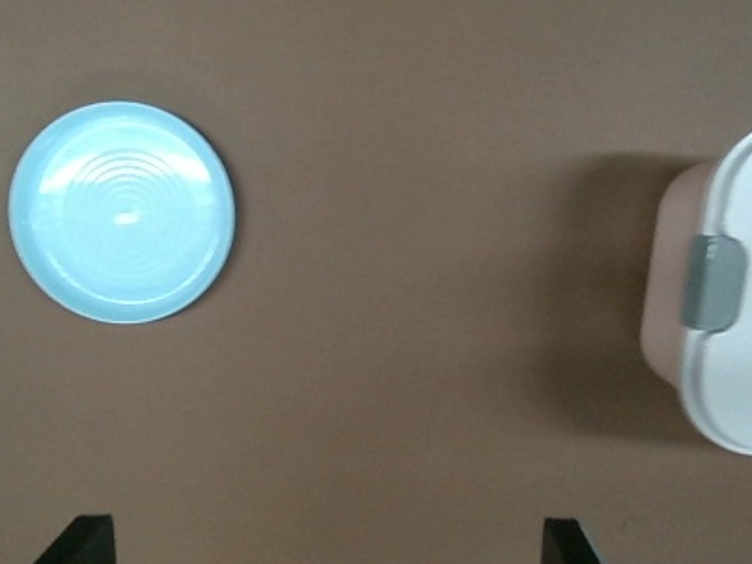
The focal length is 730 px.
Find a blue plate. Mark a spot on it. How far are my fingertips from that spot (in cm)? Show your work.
Where the fingertips would meet: at (328, 560), depth ≈ 16.4 cm
Blue plate: at (120, 193), depth ≈ 61.5 cm
Ahead = object depth - fingertip depth = 61.5 - 16.4 = 45.1 cm
Right of the fingertips ≈ -20.5 cm
Down from the fingertips ≈ -14.1 cm
Distance = sqrt(ahead^2 + right^2 + down^2) = sqrt(45.1^2 + (-20.5)^2 + (-14.1)^2) = 51.5 cm
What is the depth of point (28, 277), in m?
0.626
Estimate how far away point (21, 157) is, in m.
0.615
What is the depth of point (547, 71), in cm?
62.4
